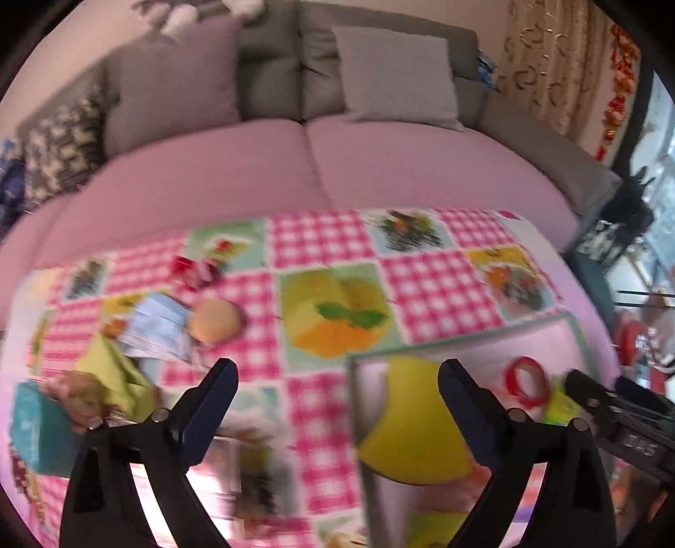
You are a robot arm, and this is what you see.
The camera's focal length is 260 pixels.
Please report the distance between the lens and the yellow sponge at x=411, y=422.
6.0 inches

Is the tan round puff at x=215, y=323 more than 4.4 inches from where the picture was taken? Reply YES or NO.
YES

i need the depth for the surface at x=144, y=162
18.9 inches

Give me the range from the camera to the red trinket at x=190, y=268.
9.9 inches

Order the checked tablecloth at x=321, y=240 and the blue packet at x=158, y=327 by distance to the camera: which is closest?
the blue packet

If I'm looking through this camera, how far away is the surface at x=392, y=380?
7.1 inches

Guess how far the surface at x=380, y=239 is from the lens.
12.7 inches

How far into the scene is the surface at x=265, y=216, counting from the camera?
14.6 inches

